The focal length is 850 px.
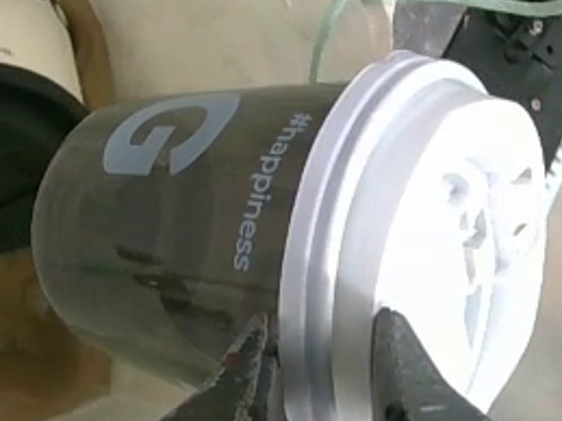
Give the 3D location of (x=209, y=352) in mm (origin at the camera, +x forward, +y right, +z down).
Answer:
(164, -13, 27)

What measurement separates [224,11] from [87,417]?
20.9cm

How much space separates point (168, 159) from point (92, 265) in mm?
30

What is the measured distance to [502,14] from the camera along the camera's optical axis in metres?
0.582

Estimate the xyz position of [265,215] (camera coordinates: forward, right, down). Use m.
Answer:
(0.153, -0.002, 0.001)

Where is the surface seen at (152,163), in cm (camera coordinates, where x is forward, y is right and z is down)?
(17.8, -2.6, -1.0)

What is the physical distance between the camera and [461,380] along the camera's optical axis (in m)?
0.175

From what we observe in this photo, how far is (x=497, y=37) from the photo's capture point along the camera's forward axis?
58.6 cm

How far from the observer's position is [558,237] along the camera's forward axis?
1.985 ft

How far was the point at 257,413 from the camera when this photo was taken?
0.101 metres

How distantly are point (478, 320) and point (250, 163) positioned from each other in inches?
2.40

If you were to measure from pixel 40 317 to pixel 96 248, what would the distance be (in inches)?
10.70

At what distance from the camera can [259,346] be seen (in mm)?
123

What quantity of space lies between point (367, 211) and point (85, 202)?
0.233ft

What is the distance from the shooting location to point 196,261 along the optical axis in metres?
0.163

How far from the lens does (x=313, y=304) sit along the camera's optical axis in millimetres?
142

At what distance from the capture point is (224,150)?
0.168 metres

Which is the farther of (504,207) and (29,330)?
(29,330)
